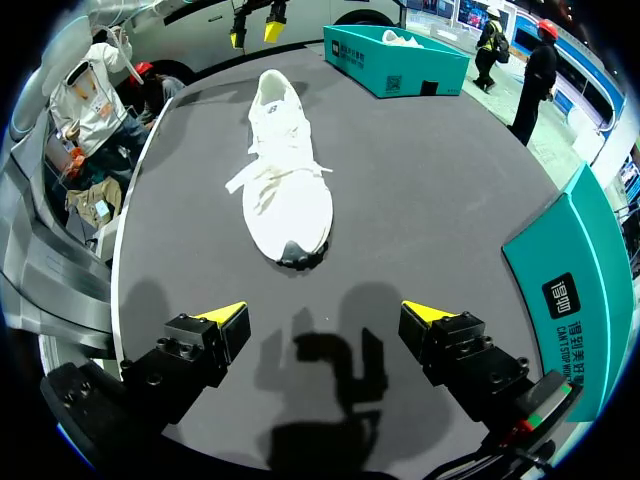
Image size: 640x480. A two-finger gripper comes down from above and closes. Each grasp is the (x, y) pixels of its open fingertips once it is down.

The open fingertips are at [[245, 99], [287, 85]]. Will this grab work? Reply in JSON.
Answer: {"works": false, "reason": "slips"}

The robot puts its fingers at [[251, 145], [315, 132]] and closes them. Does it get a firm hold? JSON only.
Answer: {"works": true}

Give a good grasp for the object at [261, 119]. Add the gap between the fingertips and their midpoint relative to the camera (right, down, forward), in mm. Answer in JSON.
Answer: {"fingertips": [[251, 155], [317, 140]], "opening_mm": 84, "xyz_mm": [-50, -103, 246]}

